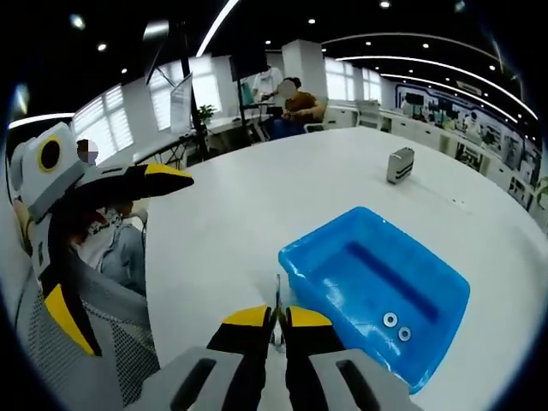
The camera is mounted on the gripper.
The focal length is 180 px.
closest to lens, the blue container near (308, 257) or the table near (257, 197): The blue container.
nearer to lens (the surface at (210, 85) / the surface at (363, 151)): The surface at (363, 151).
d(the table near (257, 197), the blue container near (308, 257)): 20 cm.
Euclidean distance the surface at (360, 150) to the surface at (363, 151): 2 cm.
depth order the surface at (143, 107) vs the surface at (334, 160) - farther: The surface at (143, 107).
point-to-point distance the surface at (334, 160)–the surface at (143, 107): 429 cm.
